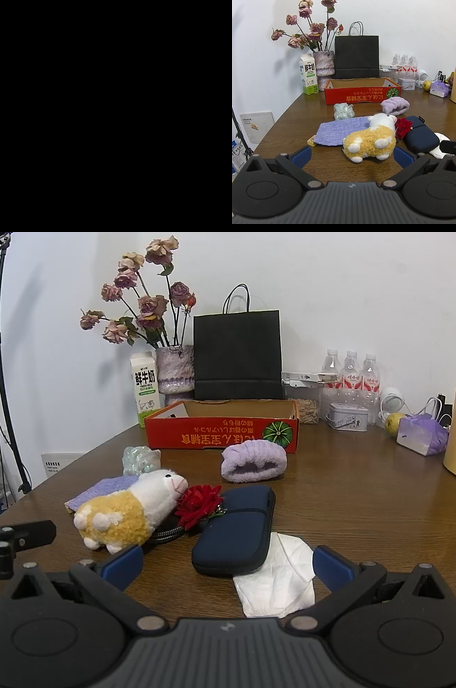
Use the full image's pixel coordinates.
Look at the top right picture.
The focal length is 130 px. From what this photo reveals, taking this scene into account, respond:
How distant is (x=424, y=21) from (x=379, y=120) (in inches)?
37.15

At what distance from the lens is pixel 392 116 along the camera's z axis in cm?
27.7

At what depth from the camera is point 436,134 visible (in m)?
0.266

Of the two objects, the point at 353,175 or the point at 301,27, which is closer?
the point at 353,175

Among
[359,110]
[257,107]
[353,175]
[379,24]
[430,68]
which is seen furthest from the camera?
[257,107]

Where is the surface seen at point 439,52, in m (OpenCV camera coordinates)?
(0.739, -0.482, 0.722)

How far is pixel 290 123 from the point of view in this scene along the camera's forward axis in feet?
1.349

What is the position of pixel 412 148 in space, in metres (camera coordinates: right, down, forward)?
(0.148, 0.079, 0.245)

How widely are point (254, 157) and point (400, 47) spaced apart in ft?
3.076

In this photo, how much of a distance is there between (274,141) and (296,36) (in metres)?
0.509

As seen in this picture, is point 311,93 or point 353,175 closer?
point 353,175

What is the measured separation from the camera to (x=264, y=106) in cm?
91.0

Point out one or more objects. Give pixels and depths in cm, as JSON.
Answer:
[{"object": "plush sheep", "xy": [370, 139], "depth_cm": 22.1}, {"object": "lilac cloth", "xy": [339, 130], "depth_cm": 33.2}, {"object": "counter", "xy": [430, 110], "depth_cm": 44.4}, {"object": "open red box", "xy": [362, 94], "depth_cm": 51.7}, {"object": "navy case", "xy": [418, 136], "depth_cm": 25.4}]

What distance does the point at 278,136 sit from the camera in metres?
0.347

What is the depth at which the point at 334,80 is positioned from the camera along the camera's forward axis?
0.712 meters

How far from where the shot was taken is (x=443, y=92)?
0.573m

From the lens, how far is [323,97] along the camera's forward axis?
0.643 m

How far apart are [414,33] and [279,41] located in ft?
3.141
